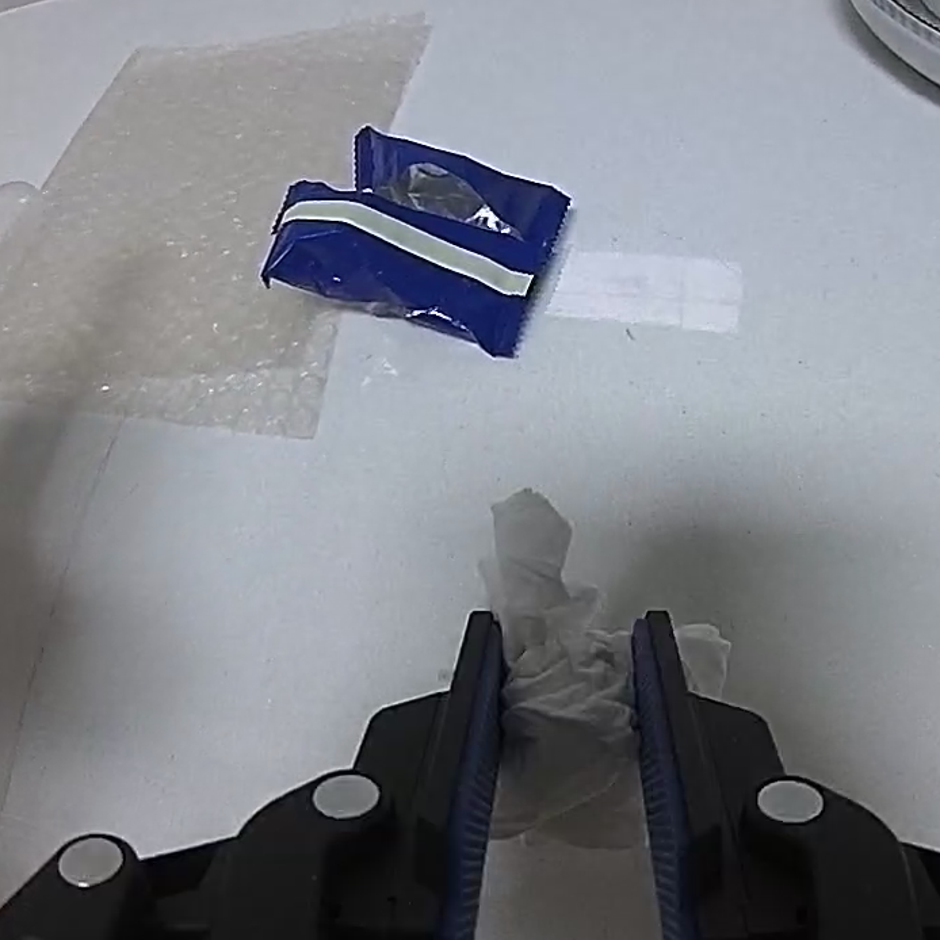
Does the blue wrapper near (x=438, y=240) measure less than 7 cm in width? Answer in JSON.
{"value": true}
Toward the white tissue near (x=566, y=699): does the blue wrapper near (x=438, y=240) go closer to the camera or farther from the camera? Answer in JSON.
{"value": "closer"}
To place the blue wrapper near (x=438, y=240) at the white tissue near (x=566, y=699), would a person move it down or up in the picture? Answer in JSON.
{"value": "down"}
